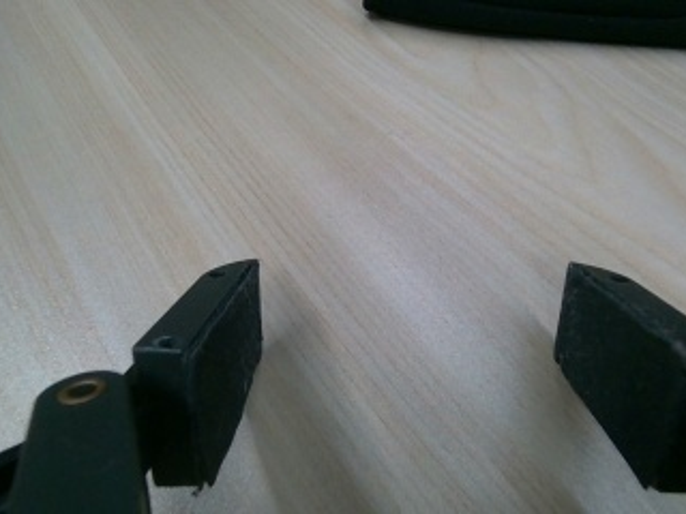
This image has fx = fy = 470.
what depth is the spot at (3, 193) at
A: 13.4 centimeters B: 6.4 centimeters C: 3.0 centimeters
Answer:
A: 13.4 centimeters
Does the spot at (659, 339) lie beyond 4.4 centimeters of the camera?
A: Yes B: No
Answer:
A: Yes
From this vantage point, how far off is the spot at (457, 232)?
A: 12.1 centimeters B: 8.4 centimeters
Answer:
A: 12.1 centimeters
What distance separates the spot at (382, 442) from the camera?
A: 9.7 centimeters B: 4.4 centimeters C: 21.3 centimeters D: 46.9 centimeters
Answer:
A: 9.7 centimeters
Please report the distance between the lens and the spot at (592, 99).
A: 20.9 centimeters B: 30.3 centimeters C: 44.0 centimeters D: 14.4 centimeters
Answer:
D: 14.4 centimeters
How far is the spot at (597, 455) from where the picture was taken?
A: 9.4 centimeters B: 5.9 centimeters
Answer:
A: 9.4 centimeters
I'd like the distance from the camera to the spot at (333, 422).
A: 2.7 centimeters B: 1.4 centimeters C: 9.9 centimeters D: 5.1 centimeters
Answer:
C: 9.9 centimeters
